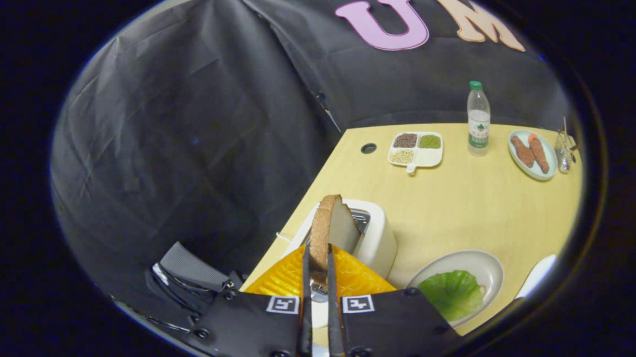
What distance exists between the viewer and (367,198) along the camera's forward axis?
46.2 cm

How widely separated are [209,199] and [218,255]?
0.971 feet

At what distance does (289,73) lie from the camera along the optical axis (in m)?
0.66

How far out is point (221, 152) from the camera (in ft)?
1.94

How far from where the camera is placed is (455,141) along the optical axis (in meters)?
0.45

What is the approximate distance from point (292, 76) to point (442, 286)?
922mm

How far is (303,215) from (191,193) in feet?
1.36

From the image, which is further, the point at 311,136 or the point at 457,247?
the point at 311,136

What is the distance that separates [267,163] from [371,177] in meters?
0.42

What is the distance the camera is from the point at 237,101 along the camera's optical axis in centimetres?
58.4

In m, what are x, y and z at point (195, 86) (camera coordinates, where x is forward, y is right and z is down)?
(0.461, -0.447, -0.379)

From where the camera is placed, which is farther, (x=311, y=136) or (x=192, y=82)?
(x=311, y=136)

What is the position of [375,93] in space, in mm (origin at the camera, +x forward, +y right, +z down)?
(671, 243, -417)

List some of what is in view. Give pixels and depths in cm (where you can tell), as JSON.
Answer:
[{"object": "chair", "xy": [195, 273], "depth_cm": 54.4}, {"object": "wooden table", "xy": [461, 204], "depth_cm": 31.0}, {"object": "water bottle", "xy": [478, 118]}, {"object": "pale oval plate", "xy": [489, 265]}, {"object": "small glass", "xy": [563, 151]}, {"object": "green leaf", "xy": [451, 292]}]

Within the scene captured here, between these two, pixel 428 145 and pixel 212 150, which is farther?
pixel 212 150

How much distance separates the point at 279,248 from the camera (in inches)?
17.83

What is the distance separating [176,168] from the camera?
1.594ft

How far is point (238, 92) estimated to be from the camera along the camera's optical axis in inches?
22.65
